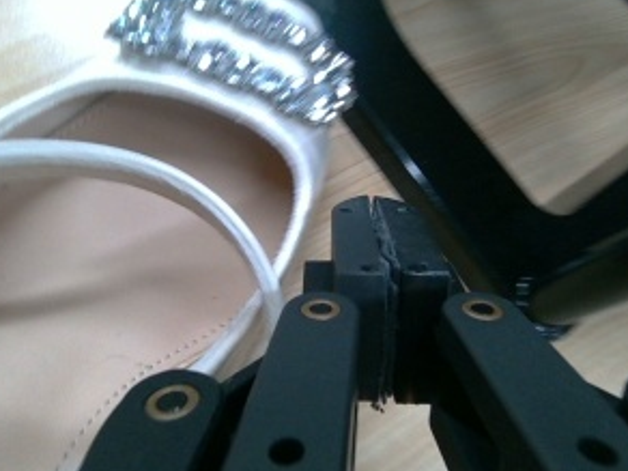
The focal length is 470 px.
How far is the spot at pixel (41, 448) from the shoe at (87, 295)? 3.5 cm
Under 27 cm from the camera, the shoe at (87, 295)? Yes or no? Yes
What depth would a depth sensor at the camera report for the spot at pixel (132, 263)? 12.4 cm
need distance the spot at pixel (132, 263) to the spot at pixel (463, 112) 12.4 cm
